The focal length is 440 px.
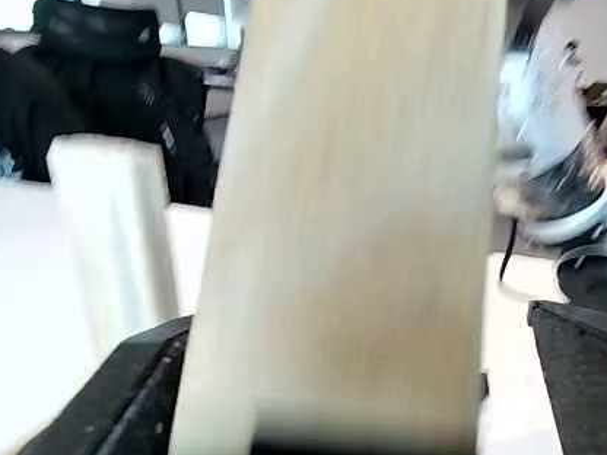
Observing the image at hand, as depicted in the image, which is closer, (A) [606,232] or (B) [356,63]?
(B) [356,63]

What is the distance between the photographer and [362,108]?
0.071 meters

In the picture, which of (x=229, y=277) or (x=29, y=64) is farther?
(x=29, y=64)

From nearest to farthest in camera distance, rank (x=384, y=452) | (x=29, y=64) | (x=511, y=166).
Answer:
(x=384, y=452) → (x=511, y=166) → (x=29, y=64)

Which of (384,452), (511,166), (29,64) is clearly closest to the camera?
(384,452)

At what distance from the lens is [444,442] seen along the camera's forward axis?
5.8 centimetres

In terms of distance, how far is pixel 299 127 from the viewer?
7.1 centimetres

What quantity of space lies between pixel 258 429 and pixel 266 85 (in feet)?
0.171

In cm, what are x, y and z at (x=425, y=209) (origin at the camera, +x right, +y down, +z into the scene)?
(1.8, -0.3, 6.5)

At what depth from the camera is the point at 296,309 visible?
0.064 metres

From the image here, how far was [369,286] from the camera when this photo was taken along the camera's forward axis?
6.3 centimetres

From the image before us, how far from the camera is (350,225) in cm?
6.6

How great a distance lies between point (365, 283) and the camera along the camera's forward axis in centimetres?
6.3

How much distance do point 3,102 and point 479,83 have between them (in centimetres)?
111.0

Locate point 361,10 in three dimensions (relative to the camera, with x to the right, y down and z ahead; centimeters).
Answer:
(1.0, -3.4, 7.5)

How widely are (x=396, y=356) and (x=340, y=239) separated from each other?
0.019 m

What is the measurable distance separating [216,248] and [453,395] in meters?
0.042

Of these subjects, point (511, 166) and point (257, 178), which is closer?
point (257, 178)

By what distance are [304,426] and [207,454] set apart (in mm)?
14

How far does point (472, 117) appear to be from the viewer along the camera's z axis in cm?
6.8

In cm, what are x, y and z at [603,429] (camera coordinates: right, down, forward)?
(4.5, 3.0, 5.8)

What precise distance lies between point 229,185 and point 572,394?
0.224 feet

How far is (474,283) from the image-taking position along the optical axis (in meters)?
0.062
